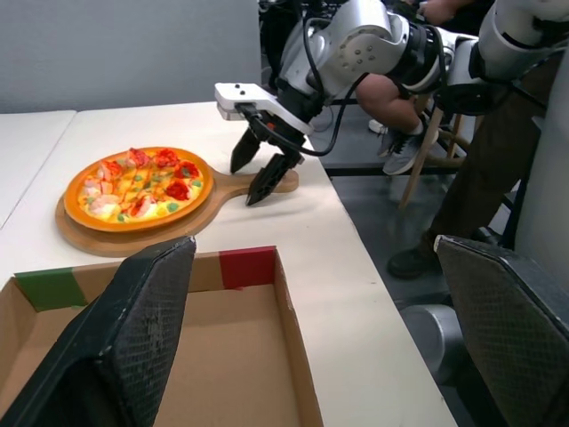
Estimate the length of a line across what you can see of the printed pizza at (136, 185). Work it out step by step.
True size: about 13.7 cm
Opposite edges: (82, 189), (202, 181)
Size in the image = sqrt((202 - 82)^2 + (189 - 181)^2) = 120 px
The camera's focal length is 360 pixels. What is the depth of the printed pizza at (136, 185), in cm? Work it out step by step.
Depth = focal length * true size / size in the image = 360 * 13.7 / 120 = 41.1 cm
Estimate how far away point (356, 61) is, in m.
0.35
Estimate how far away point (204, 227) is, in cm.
40.2
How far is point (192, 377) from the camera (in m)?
0.27
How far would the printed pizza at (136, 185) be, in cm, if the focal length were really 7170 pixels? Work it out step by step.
Depth = focal length * true size / size in the image = 7170 * 13.7 / 120 = 818.6 cm
